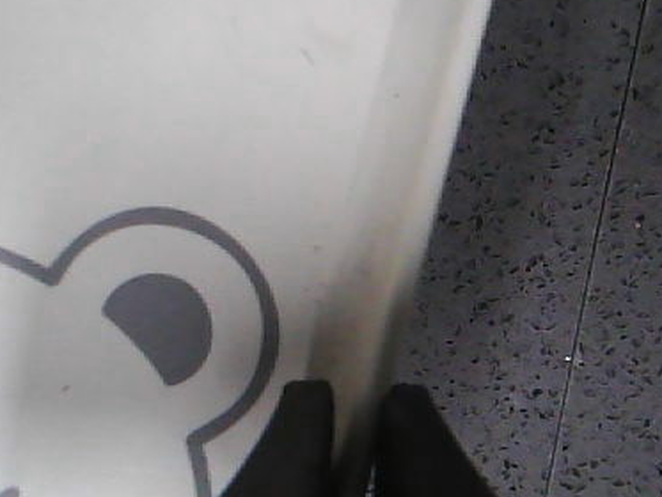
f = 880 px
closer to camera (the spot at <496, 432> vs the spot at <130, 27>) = The spot at <130, 27>
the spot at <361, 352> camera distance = 131mm
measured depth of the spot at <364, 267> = 132mm
